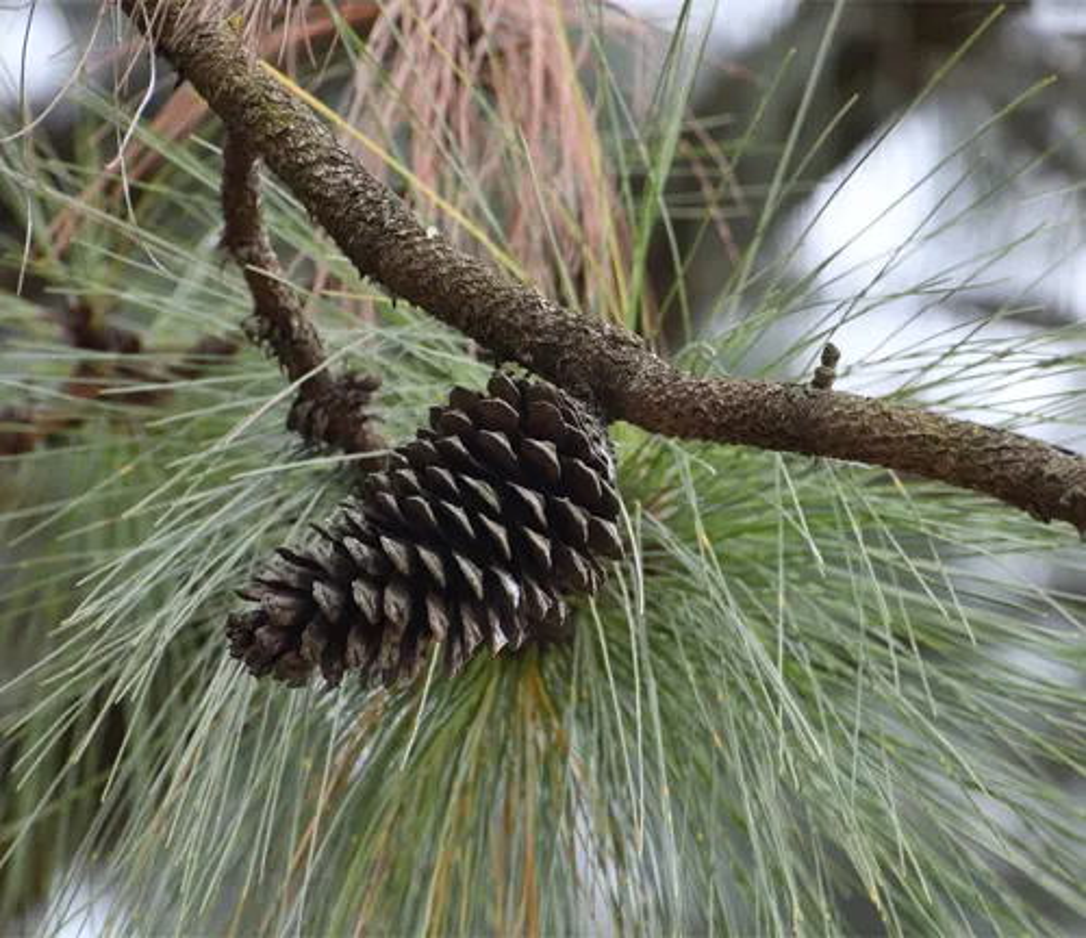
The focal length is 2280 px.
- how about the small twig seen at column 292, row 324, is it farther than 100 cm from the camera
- no
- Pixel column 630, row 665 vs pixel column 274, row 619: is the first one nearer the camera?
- no
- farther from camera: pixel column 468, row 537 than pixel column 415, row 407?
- no
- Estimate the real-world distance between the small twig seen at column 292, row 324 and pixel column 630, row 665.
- approximately 11.0 cm
